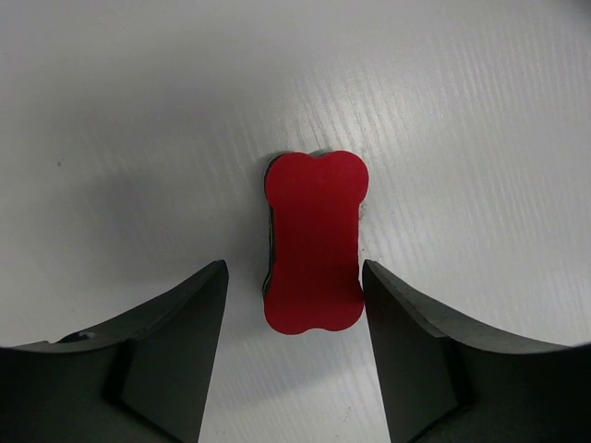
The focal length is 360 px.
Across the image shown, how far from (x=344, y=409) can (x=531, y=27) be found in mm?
190

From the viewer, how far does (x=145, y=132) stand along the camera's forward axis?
140 mm

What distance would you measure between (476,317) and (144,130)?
0.171m

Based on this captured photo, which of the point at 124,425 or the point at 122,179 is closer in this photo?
the point at 124,425

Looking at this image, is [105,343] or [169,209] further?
[169,209]

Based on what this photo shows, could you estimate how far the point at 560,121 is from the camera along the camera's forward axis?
158mm

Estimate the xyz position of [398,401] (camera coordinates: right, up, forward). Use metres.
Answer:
(0.027, -0.046, 0.096)

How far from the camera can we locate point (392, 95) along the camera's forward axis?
14.8 cm

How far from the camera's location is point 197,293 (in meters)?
0.106

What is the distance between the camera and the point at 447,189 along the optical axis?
15.9cm

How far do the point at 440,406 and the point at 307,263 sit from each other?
0.080 meters

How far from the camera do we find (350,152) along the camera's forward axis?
0.450 feet

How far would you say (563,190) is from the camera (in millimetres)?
166

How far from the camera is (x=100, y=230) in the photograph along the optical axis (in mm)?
146

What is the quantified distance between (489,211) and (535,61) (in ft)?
0.215

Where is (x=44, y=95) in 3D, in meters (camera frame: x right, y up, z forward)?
(-0.094, 0.049, 0.133)

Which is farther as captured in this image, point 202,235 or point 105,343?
point 202,235

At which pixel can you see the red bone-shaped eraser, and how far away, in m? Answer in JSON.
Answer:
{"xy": [314, 240], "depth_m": 0.142}
